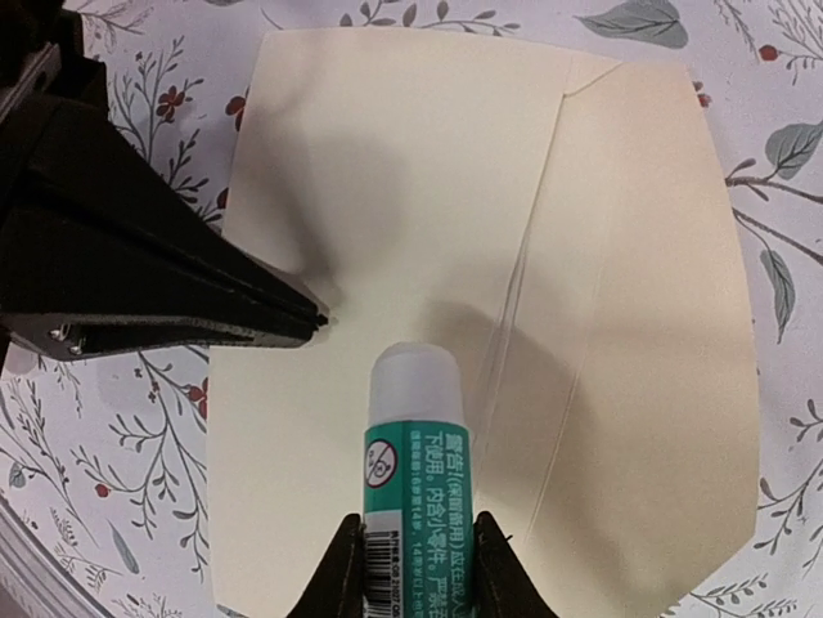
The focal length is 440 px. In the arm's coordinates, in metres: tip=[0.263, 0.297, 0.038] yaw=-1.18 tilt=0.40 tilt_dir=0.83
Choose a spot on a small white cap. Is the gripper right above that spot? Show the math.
Small white cap: at (416, 376)
Spot straight below the gripper: (436, 477)
Gap right in the image ≈ 0.000 m
Gap up in the image ≈ 0.037 m
Image right, in the arm's axes = (cos(yaw), sin(yaw)) = (cos(-1.18), sin(-1.18)) = (0.381, -0.925)
Image up, in the arm's axes = (-sin(yaw), cos(yaw)) = (0.925, 0.381)
Move = gap right × image right + gap up × image up = 0.000 × (0.381, -0.925) + 0.037 × (0.925, 0.381) = (0.034, 0.014) m
Goal = tip + move = (0.263, 0.297) + (0.034, 0.014) = (0.297, 0.311) m
Length of the move = √(0.034² + 0.014²) = 0.037 m
Lined up (within 0.02 m)? 0.037 ≥ 0.02, so no
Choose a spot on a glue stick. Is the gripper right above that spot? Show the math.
Glue stick: at (418, 518)
Spot straight below the gripper: (436, 477)
Gap right in the image ≈ 0.003 m
Gap up in the image ≈ 0.013 m (measured in the arm's xy plane; from this camera angle, the point appears below the landing spot)
Image right, in the arm's axes = (cos(yaw), sin(yaw)) = (cos(-1.18), sin(-1.18)) = (0.381, -0.925)
Image up, in the arm's axes = (-sin(yaw), cos(yaw)) = (0.925, 0.381)
Move = gap right × image right + gap up × image up = 0.003 × (0.381, -0.925) + 0.013 × (0.925, 0.381) = (0.013, 0.002) m
Goal = tip + move = (0.263, 0.297) + (0.013, 0.002) = (0.276, 0.299) m
Length of the move = √(0.013² + 0.002²) = 0.013 m
Lined up (within 0.02 m)? 0.013 < 0.02, so yes
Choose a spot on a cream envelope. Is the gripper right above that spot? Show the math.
Cream envelope: at (507, 202)
Spot straight below the gripper: (436, 477)
Gap right in the image ≈ 0.021 m
Gap up in the image ≈ 0.077 m
Image right, in the arm's axes = (cos(yaw), sin(yaw)) = (cos(-1.18), sin(-1.18)) = (0.381, -0.925)
Image up, in the arm's axes = (-sin(yaw), cos(yaw)) = (0.925, 0.381)
Move = gap right × image right + gap up × image up = 0.021 × (0.381, -0.925) + 0.077 × (0.925, 0.381) = (0.079, 0.010) m
Goal = tip + move = (0.263, 0.297) + (0.079, 0.010) = (0.342, 0.307) m
Length of the move = √(0.079² + 0.010²) = 0.080 m
Lined up (within 0.02 m)? 0.080 ≥ 0.02, so no
